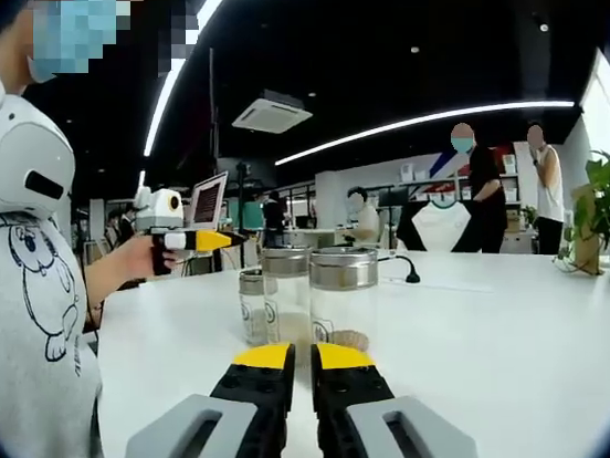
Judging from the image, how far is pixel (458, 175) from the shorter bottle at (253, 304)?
528 centimeters
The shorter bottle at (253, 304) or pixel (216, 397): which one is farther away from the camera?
the shorter bottle at (253, 304)
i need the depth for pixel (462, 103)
278 centimeters
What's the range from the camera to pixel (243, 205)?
205 centimeters
